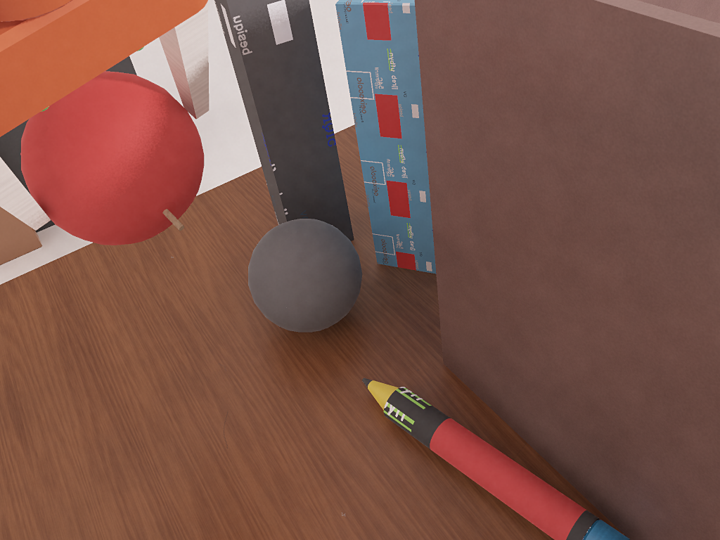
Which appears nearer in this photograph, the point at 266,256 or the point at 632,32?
the point at 632,32

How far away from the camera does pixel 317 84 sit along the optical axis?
1.213 feet

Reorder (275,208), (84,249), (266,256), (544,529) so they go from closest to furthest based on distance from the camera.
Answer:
1. (544,529)
2. (266,256)
3. (275,208)
4. (84,249)

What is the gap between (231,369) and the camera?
382 millimetres

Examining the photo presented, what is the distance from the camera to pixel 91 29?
0.585 ft

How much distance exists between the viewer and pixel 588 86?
7.07 inches

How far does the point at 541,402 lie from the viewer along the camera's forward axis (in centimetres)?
28.9

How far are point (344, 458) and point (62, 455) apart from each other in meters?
0.155

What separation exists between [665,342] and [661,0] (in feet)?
0.583

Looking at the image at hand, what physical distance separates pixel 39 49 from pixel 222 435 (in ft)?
0.757

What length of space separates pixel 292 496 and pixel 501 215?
17.3 centimetres

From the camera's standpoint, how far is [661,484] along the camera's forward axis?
241 millimetres

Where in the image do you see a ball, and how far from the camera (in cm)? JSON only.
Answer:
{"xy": [304, 275], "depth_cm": 34.9}

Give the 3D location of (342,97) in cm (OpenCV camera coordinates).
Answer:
(-5.2, -49.8, 188.0)

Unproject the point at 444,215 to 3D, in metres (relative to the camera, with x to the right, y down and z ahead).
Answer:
(0.037, -0.024, 0.282)

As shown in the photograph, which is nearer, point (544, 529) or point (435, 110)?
point (435, 110)

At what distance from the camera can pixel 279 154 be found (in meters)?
0.387

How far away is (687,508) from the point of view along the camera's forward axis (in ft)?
0.770
